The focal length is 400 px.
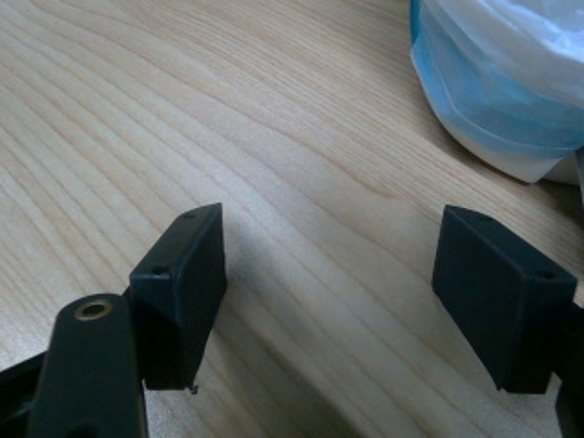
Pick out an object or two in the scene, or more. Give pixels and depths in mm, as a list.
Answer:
- bag [546,62]: 69 mm

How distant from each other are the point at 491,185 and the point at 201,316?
0.097 meters

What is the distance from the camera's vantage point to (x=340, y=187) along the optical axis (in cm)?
12.3

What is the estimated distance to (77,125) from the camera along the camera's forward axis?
0.445 feet

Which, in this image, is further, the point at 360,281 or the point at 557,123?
the point at 360,281

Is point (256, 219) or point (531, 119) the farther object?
point (256, 219)

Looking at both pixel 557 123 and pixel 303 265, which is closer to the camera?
pixel 557 123

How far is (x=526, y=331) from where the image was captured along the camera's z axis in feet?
0.215

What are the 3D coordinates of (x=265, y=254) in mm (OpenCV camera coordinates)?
(-7, 10, 111)

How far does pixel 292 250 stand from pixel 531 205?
0.242ft

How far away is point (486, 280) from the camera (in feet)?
0.241

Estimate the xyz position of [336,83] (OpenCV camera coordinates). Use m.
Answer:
(0.016, -0.050, 0.146)

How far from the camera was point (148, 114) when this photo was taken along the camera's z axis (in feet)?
0.454

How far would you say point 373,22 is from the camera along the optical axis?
164 millimetres

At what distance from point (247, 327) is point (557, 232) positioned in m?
0.093

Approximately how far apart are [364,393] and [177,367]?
4.7 centimetres

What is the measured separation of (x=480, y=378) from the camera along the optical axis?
3.72 inches

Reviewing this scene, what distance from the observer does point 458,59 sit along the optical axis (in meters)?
0.096
